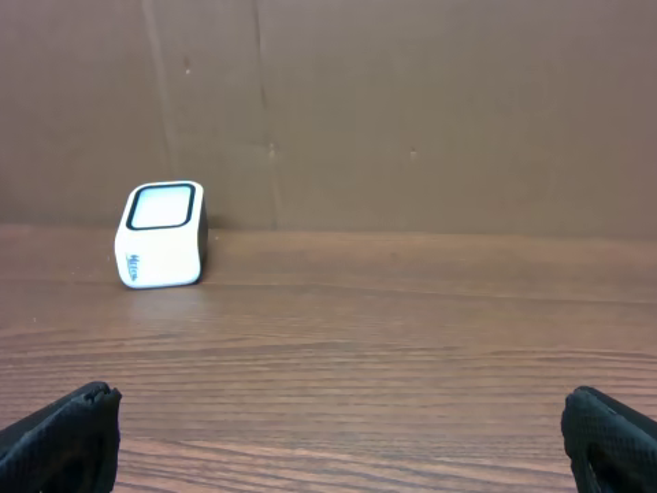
camera to the spot at pixel x=323, y=416 distance pls
A. 53 cm B. 135 cm C. 33 cm D. 85 cm
Answer:
C.
From where the camera stands, is the spot at pixel x=210, y=363 or the spot at pixel x=264, y=295 closer?
A. the spot at pixel x=264, y=295 B. the spot at pixel x=210, y=363
Answer:
B.
So how much further back is the spot at pixel x=468, y=188 than the spot at pixel x=546, y=462, then?
A. 16 cm B. 31 cm
Answer:
B.
What distance is the spot at pixel x=307, y=267 from the camera at?
A. 34 cm B. 55 cm C. 88 cm
Answer:
B.
i need the depth for the spot at pixel x=75, y=314
A. 25 cm B. 47 cm
Answer:
B.
Length of the straight line joining the spot at pixel x=307, y=267 and the spot at pixel x=323, y=416?
A. 15 cm B. 24 cm
Answer:
B.
Now find how far the spot at pixel x=468, y=188 is from the spot at pixel x=210, y=363.
A. 67 cm B. 24 cm C. 40 cm D. 112 cm
Answer:
C.
